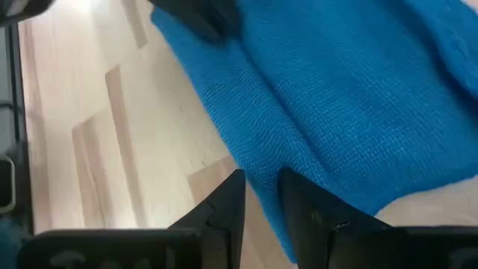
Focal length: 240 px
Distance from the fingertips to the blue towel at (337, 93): 5.0 cm.
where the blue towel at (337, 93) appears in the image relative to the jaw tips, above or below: Above.
